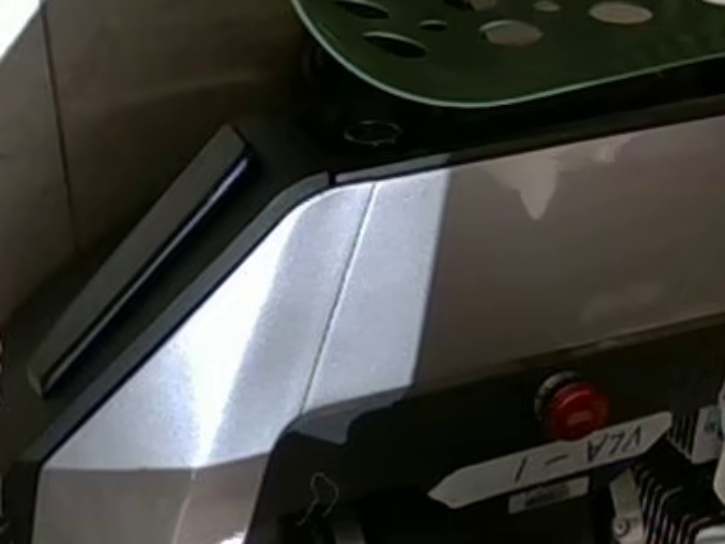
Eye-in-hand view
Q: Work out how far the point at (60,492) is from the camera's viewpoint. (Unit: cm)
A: 46.1
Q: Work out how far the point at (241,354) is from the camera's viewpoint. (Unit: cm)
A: 45.0
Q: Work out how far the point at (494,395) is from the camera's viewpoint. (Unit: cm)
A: 50.5
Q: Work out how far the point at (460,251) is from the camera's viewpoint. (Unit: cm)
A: 46.5
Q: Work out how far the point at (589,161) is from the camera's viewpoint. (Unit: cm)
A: 47.1
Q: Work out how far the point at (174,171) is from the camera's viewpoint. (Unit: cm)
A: 68.2
